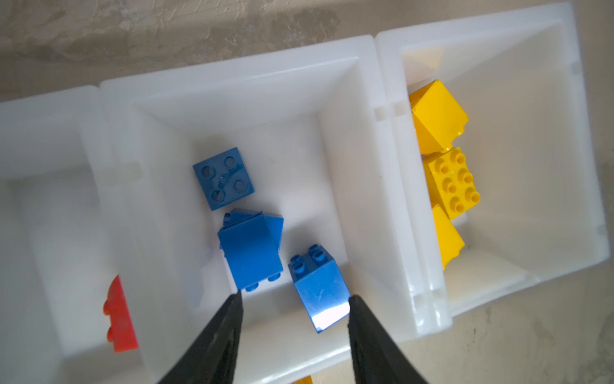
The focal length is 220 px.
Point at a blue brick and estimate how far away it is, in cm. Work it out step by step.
Pixel: (222, 175)
Edges: (202, 188), (246, 169)
Apparent size = sqrt((246 - 202)^2 + (188 - 169)^2) = 48 px
Actual size ≈ 3.1 cm
Distance = focal length * actual size / apparent size = 220 * 3.1 / 48 = 14.2 cm
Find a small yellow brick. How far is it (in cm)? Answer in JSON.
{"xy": [451, 242], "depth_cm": 16.1}
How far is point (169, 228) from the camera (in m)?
0.094
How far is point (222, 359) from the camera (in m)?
0.073
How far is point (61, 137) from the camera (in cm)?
9.6
